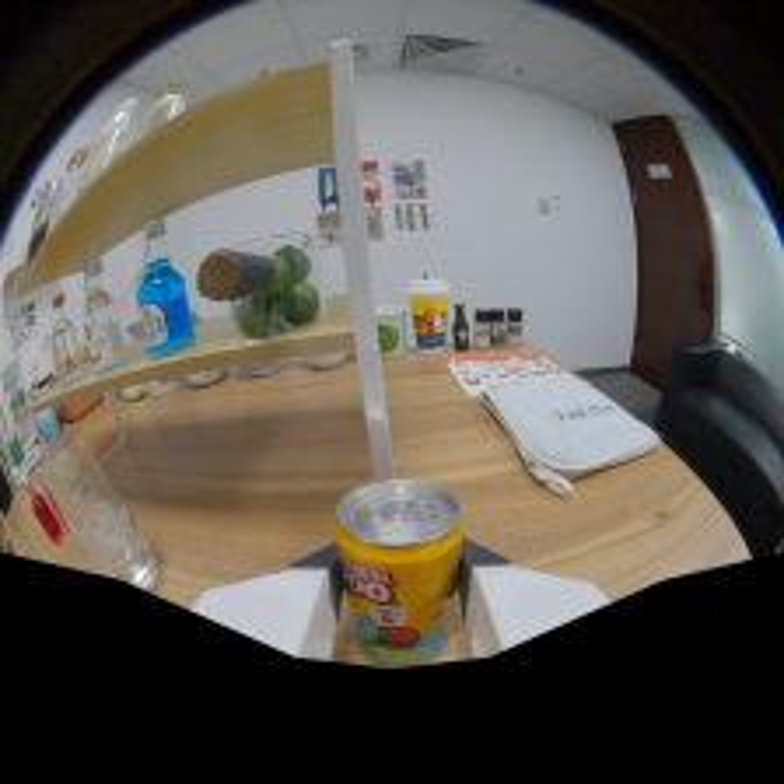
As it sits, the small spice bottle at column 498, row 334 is 3.1 in tall.
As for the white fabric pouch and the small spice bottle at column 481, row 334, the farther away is the small spice bottle.
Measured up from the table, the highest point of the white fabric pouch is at 0.8 in.
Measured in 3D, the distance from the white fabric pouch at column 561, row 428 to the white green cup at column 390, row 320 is 14.9 in.
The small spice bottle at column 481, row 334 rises 3.0 in from the table.
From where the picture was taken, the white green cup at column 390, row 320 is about 22.6 in away.
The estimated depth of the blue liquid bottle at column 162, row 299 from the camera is 5.9 in.
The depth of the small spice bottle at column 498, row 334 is 24.0 in.
